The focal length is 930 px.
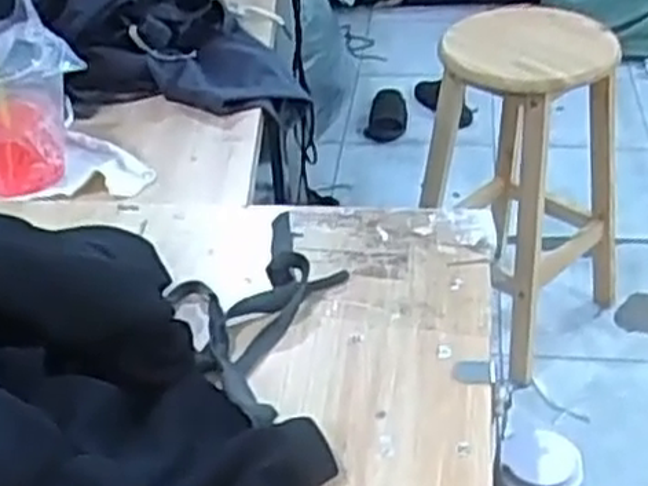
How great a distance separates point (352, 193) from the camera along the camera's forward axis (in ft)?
7.400

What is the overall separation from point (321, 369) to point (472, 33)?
3.142ft

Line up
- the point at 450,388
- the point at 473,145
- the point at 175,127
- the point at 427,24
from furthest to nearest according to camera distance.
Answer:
the point at 427,24 → the point at 473,145 → the point at 175,127 → the point at 450,388

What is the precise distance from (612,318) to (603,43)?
597mm

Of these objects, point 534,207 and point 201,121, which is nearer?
point 201,121

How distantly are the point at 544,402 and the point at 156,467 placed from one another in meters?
1.203

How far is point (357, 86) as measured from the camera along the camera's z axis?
2596 mm

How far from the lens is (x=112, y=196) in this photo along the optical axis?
953 mm

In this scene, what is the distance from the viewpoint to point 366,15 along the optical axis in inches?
111.33

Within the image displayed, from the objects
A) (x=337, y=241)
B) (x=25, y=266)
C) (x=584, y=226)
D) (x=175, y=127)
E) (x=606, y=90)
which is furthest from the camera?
(x=584, y=226)

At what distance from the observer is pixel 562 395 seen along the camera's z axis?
64.89 inches

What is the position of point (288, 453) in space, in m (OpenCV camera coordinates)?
(-0.022, 0.132, 0.579)

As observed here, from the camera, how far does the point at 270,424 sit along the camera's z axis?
62.5 centimetres

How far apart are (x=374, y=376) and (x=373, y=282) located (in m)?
0.108

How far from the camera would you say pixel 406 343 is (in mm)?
691

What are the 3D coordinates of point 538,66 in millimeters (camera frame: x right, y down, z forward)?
(324, -266, 1425)

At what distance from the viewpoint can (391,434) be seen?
62.9cm

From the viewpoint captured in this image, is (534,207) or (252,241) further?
(534,207)

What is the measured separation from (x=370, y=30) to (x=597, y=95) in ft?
4.437

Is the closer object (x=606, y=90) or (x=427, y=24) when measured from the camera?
(x=606, y=90)

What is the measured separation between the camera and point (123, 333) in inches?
24.45

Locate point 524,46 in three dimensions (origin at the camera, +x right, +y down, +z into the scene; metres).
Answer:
(0.316, -0.309, 1.484)

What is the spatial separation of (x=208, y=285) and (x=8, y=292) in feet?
0.710
